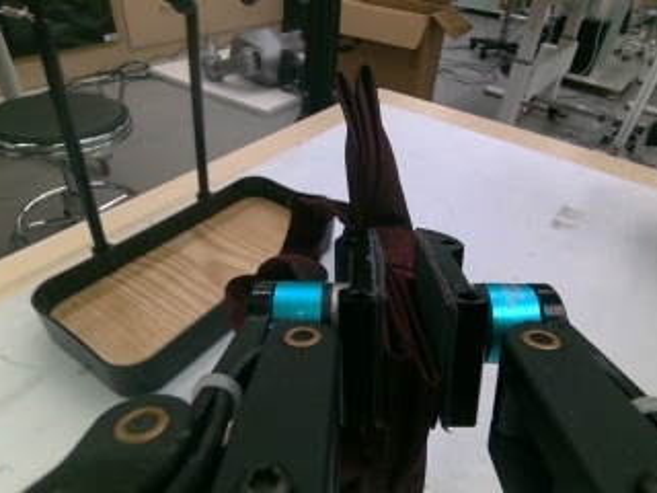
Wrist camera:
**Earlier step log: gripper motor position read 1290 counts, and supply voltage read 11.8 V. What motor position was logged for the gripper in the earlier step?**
1290 counts

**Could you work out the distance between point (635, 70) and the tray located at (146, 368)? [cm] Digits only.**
376.4

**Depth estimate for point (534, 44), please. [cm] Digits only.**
175.1

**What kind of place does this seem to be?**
A lab or workshop

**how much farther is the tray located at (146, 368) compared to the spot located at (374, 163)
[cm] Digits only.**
10.7

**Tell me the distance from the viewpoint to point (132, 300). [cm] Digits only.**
30.1

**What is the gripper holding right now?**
It is holding a folded piece of dark maroon fabric between its jaws.

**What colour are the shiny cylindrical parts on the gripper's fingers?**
Bright blue

